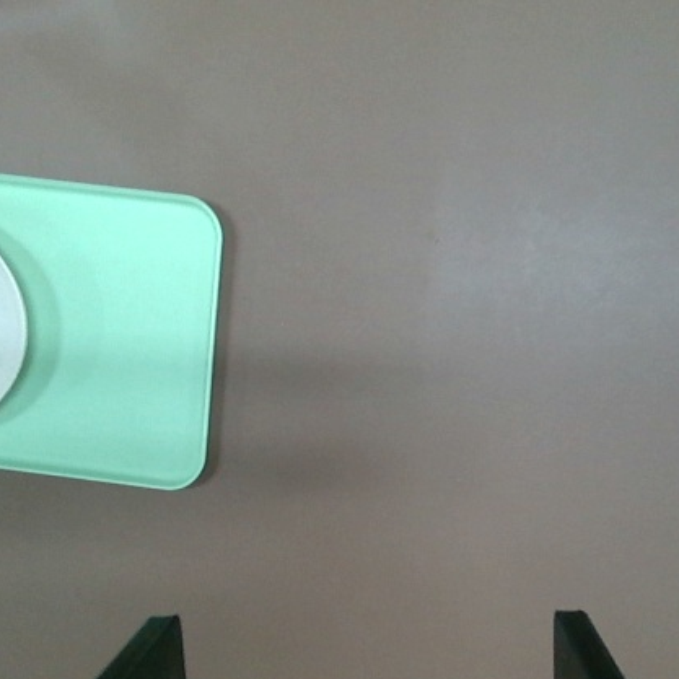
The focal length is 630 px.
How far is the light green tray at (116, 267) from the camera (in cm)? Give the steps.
Actual span ~ 26.6 cm
Edges: (27, 471), (60, 183)
Span in the image = sqrt((60 - 27)**2 + (471 - 183)**2) = 290 px
Distance = focal length * actual span / span in the image = 630 * 26.6 / 290 = 57.8 cm
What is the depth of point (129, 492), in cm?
59.1
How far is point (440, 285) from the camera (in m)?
0.555
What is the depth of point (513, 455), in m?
0.572
